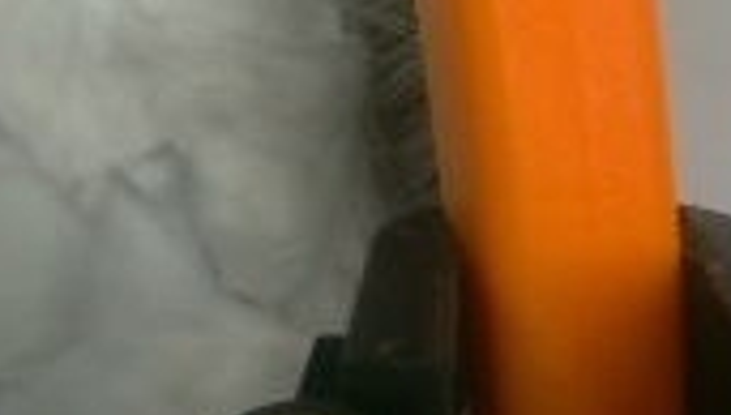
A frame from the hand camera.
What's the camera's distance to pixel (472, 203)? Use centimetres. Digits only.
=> 9.0
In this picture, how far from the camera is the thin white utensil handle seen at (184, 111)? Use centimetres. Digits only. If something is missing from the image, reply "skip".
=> skip
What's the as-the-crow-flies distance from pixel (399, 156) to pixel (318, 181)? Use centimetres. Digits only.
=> 1.4
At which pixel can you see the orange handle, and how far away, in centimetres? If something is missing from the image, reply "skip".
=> (549, 44), 8.6 centimeters
